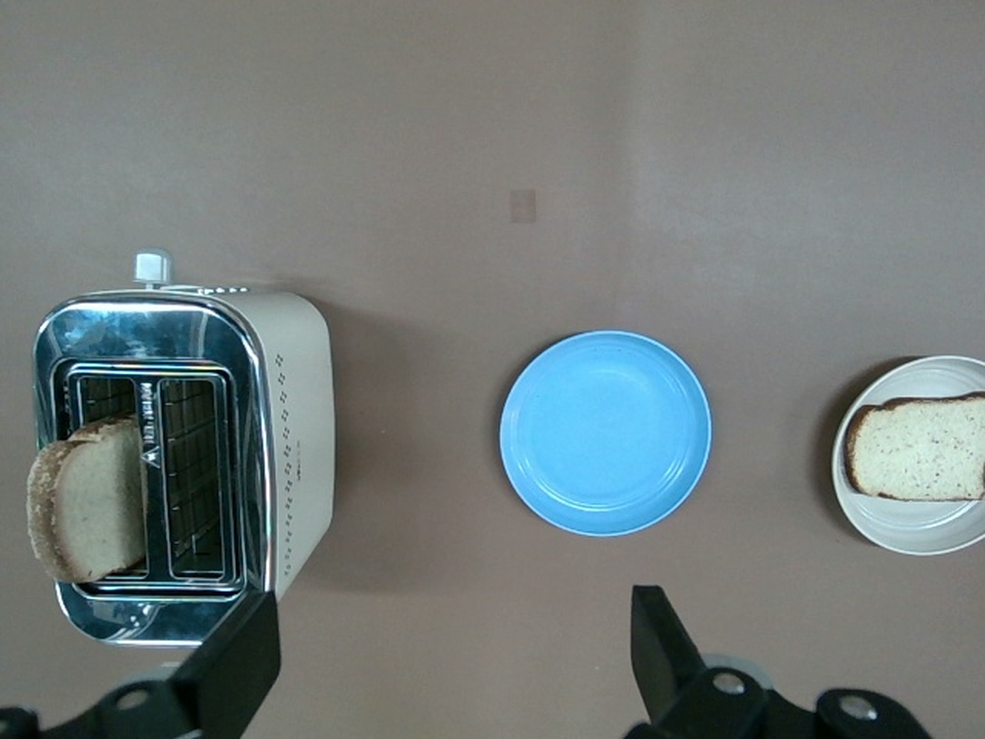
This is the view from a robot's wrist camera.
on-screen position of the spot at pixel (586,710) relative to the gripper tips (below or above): below
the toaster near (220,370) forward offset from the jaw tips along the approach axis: 22.3cm
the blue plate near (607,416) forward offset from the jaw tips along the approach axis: 40.8cm
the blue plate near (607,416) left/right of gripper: right
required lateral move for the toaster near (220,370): left
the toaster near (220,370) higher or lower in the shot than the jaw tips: higher
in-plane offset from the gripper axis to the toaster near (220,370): left: 16.8cm / up: 4.7cm
